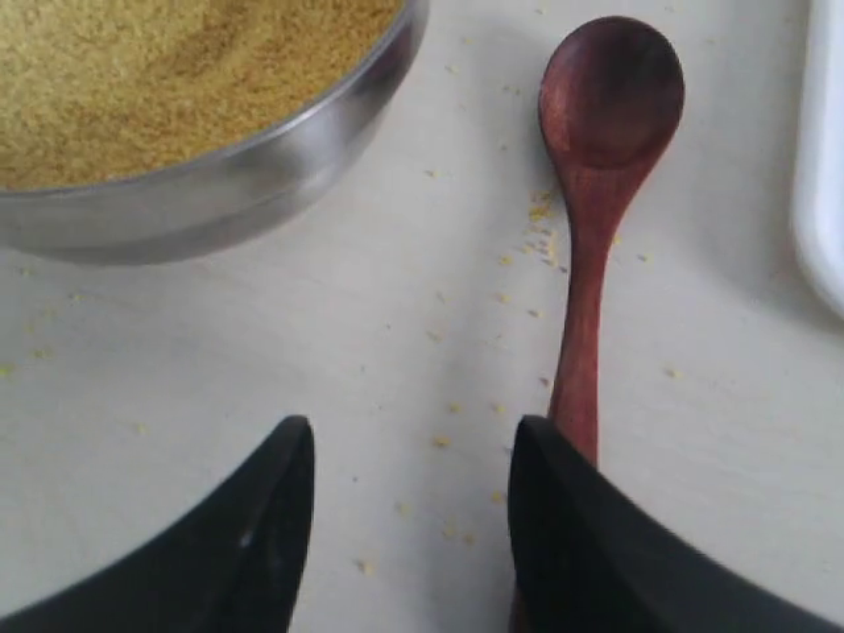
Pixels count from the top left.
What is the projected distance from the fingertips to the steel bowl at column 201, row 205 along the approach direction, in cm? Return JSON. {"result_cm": 1.7}
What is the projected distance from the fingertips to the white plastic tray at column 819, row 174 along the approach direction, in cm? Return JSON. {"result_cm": 8.0}
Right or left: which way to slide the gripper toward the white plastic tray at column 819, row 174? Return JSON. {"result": "right"}
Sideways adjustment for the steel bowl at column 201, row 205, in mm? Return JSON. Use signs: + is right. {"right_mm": -39}
